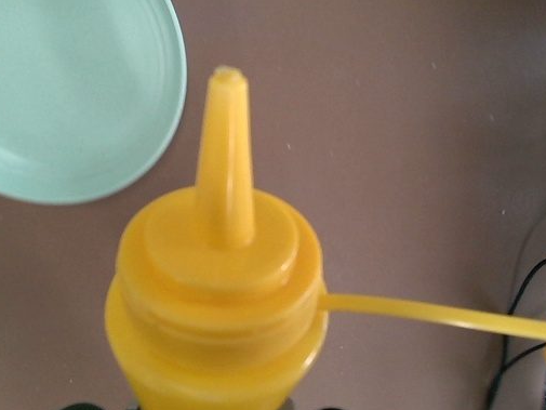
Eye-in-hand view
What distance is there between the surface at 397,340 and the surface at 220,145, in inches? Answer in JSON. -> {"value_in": 12.8}
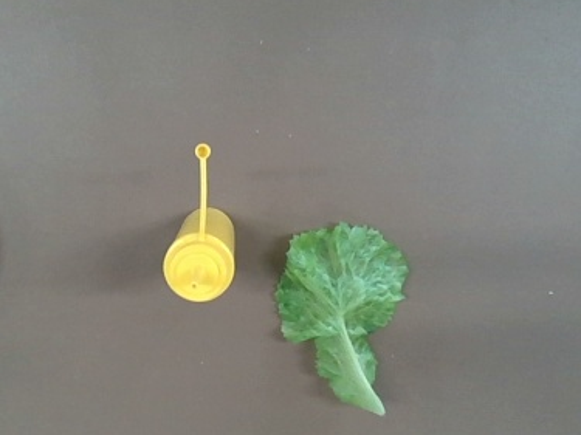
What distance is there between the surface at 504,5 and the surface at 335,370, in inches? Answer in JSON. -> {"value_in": 13.3}
